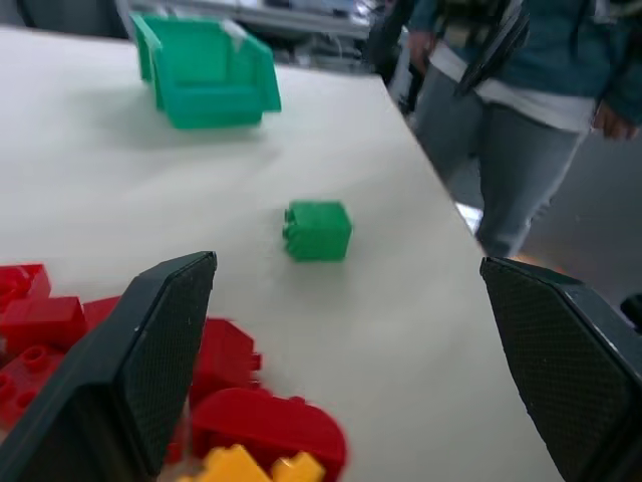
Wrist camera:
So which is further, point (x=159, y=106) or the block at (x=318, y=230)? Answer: Point (x=159, y=106).
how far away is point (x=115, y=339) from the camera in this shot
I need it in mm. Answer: 61 mm.
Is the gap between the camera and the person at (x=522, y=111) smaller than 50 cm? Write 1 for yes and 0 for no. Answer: 0
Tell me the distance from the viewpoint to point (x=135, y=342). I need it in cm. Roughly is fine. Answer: 6 cm.
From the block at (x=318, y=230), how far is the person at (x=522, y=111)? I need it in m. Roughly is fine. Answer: 0.74 m.
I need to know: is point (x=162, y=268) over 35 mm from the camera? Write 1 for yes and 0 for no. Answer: 1
